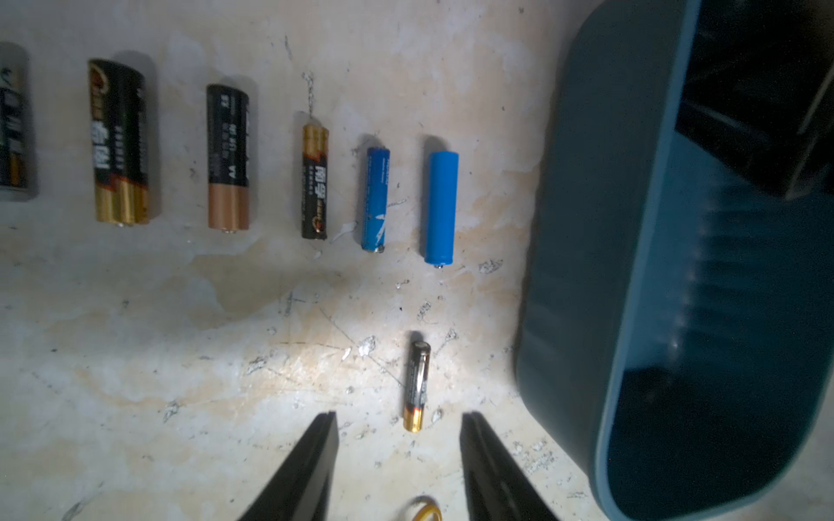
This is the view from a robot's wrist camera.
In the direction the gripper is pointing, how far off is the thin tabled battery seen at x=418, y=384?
The thin tabled battery seen at x=418, y=384 lies ahead of the gripper tips, along the gripper axis, by 4.3 cm.
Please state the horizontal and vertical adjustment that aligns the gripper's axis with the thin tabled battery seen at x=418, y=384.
To line the gripper up with the thin tabled battery seen at x=418, y=384 in its own frame, it should move 0.5 cm right and 3.0 cm down.
